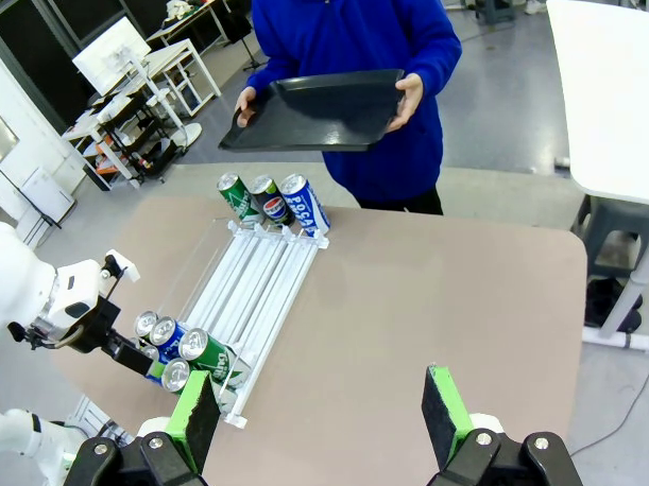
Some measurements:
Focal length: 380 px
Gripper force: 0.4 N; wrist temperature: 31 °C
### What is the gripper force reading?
The gripper force reads 0.4 N.

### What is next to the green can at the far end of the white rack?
A dark can with a Pepsi logo is right next to it, with a blue and white can beyond that.

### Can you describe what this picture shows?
A person holds a tray at a table with a white rack of drink cans on it, while robot arms and gripper fingers reach in from the left and bottom.

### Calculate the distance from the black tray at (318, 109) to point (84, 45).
approximately 410 centimetres

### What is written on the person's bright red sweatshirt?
The sweatshirt is blue, not red, and no writing can be seen on it.

